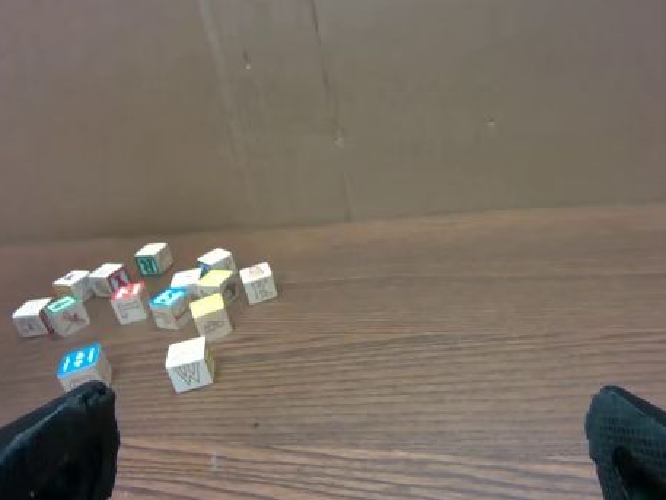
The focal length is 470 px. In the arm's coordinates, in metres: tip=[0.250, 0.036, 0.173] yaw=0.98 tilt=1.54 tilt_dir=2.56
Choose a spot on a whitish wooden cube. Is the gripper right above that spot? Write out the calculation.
Whitish wooden cube: at (83, 363)
Going straight down, the gripper lands: below the image
Error right in the image: about -0.266 m
Error up in the image: about 0.236 m
Image right, in the arm's axes = (cos(yaw), sin(yaw)) = (cos(0.98), sin(0.98)) = (0.557, 0.830)
Image up, in the arm's axes = (-sin(yaw), cos(yaw)) = (-0.830, 0.557)
Move = error right * image right + error up * image up = -0.266 * (0.557, 0.830) + 0.236 * (-0.830, 0.557) = (-0.344, -0.089) m
New position = tip + move = (0.250, 0.036) + (-0.344, -0.089) = (-0.094, -0.053) m
Length of the move = sqrt((-0.344)^2 + (-0.089)^2) = 0.355 m
Lined up (within 0.02 m)? 0.355 >= 0.02, so no
